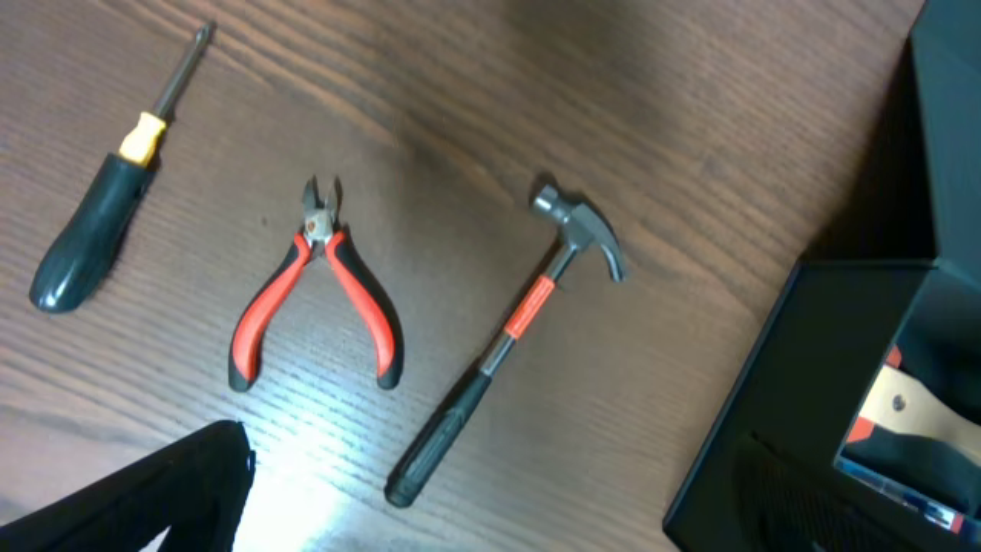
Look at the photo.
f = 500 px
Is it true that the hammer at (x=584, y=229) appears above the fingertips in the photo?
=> yes
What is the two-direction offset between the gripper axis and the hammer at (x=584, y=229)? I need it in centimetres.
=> 4.9 centimetres right / 2.1 centimetres down
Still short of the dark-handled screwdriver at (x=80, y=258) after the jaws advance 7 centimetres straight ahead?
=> yes
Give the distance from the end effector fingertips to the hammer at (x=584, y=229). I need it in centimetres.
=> 18.6 centimetres
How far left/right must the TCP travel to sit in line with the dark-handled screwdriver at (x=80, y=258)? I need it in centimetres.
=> 18.4 centimetres left
